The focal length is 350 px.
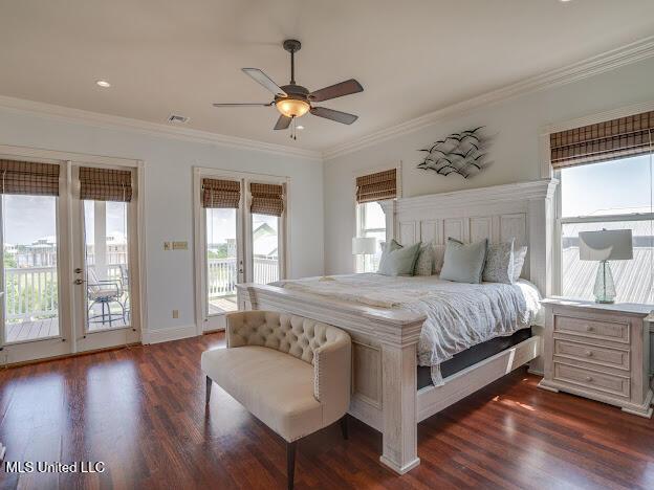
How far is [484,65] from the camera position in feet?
10.1

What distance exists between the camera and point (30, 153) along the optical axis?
3.77 meters

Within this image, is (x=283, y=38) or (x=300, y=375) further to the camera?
(x=283, y=38)

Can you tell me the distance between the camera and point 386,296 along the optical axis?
8.14 ft

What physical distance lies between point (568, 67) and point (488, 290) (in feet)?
7.08

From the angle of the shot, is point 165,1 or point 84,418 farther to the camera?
point 84,418

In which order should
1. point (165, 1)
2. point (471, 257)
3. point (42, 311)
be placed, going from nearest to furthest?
1. point (165, 1)
2. point (471, 257)
3. point (42, 311)

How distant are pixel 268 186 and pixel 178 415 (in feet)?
11.9

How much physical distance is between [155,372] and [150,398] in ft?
2.08

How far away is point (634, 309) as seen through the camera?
8.54 ft

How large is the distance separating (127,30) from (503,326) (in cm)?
360

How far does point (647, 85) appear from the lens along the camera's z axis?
2.79m

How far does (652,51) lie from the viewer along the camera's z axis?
2.74m

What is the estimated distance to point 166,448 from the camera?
220cm

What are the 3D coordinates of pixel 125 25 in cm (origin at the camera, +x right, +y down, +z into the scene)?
(-141, -154, 243)

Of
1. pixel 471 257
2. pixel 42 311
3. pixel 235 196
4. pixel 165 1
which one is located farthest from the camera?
pixel 235 196

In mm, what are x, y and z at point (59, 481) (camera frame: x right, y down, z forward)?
(-1493, 1318, 1935)

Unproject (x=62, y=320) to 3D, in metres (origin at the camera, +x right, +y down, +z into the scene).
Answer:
(-3.07, 0.88, 4.02)

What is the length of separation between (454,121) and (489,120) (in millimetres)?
433

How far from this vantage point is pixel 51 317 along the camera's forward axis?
157 inches

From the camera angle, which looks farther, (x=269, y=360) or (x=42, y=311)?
(x=42, y=311)

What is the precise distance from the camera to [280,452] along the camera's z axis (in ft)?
7.09

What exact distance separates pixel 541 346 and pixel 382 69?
299 cm
